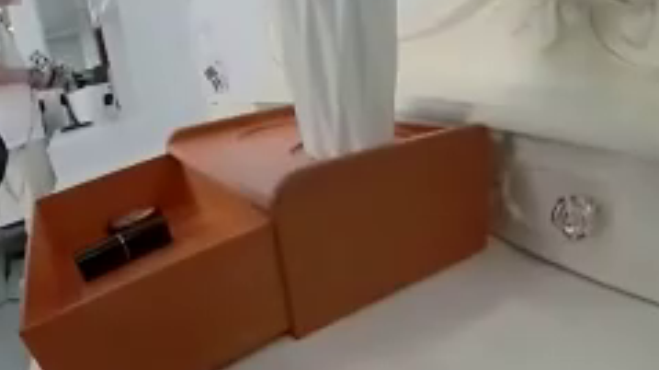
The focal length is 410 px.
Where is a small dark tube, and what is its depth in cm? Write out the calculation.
Location: (125, 247)
Endpoints: (76, 264), (163, 223)
Apparent size = sqrt((163 - 76)^2 + (264 - 223)^2) = 96 px
Actual size: about 7.2 cm
Depth = focal length * actual size / apparent size = 410 * 7.2 / 96 = 30.8 cm
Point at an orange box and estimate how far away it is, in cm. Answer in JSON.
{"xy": [166, 318], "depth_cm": 16.2}
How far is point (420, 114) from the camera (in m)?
0.28
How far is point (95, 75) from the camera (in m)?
2.38
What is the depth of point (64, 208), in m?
0.33
